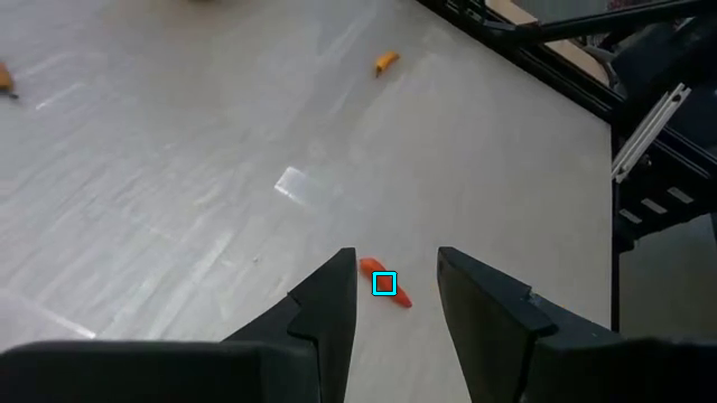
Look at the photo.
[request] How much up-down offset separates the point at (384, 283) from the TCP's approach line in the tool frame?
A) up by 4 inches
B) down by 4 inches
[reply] B
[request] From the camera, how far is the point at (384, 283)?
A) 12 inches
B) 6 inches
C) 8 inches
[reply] A
